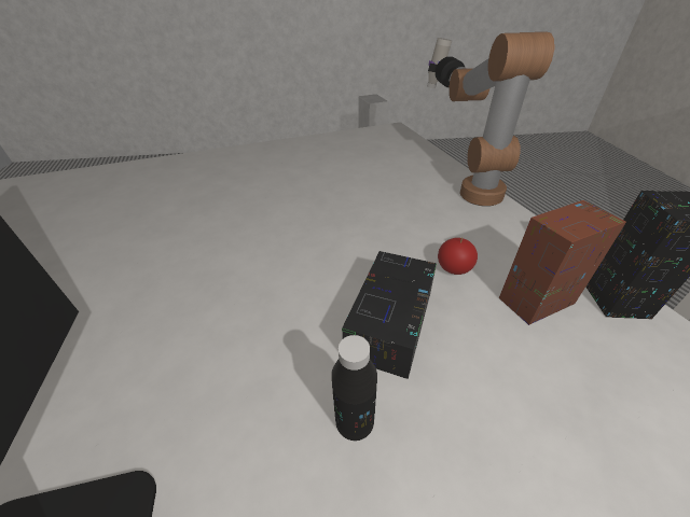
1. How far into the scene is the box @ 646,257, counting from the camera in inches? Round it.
The camera is 18 inches from the box @ 646,257.
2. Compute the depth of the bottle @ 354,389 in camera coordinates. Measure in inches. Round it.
I'd estimate 13 inches.
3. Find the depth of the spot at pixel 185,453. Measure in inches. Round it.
I'd say 15 inches.
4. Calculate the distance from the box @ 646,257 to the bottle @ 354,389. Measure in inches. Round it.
~17 inches
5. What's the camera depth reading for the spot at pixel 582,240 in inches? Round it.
About 17 inches.
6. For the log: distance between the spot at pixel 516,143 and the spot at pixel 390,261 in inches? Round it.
17 inches or so.
